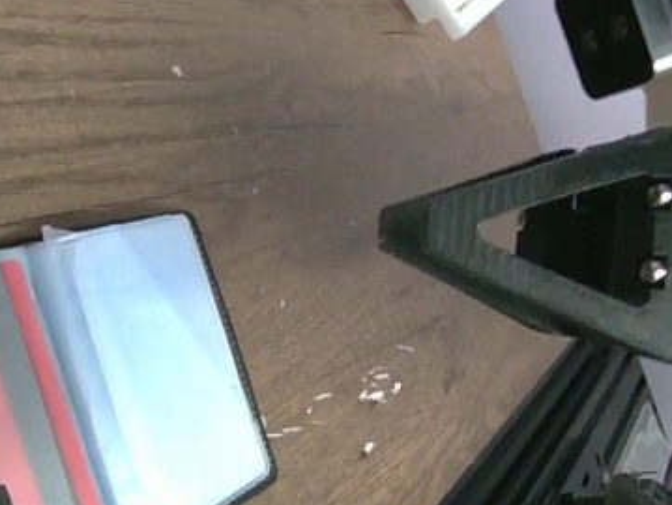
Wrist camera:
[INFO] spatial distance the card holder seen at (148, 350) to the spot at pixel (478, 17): 13.7 in
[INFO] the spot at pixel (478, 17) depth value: 19.0 in
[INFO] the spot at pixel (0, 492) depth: 3.6 in
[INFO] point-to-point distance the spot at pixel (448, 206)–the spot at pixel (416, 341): 7.6 in
